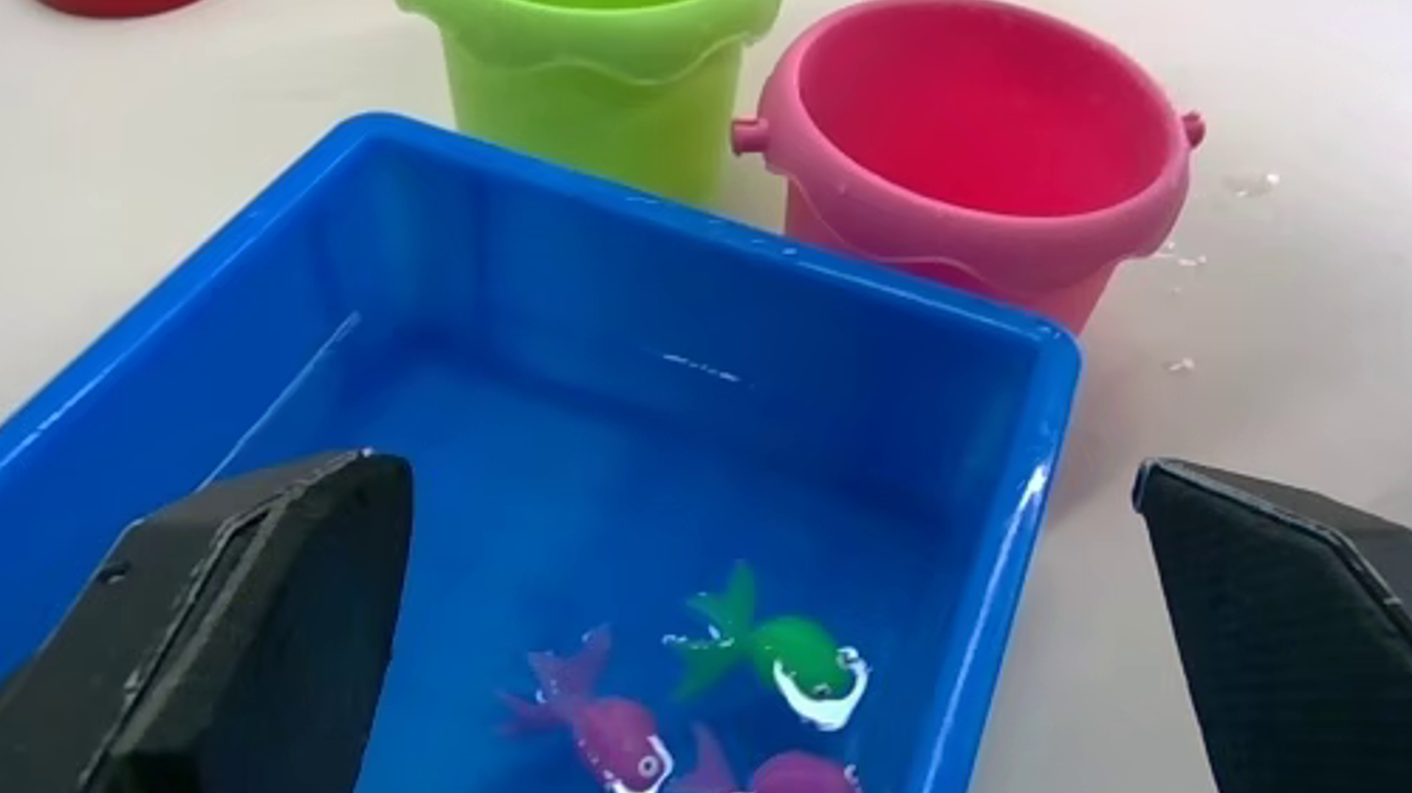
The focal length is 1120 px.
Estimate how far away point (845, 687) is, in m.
0.250
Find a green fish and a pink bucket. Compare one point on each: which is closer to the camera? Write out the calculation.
Green fish: at (794, 647), depth: about 25.3 cm
Pink bucket: at (970, 142), depth: about 33.7 cm
Compare the depths: 25.3 < 33.7
Closer to the camera: green fish
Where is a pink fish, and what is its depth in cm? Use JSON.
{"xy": [619, 746], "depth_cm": 23.3}
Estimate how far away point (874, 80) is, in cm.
32.7
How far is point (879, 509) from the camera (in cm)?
28.0
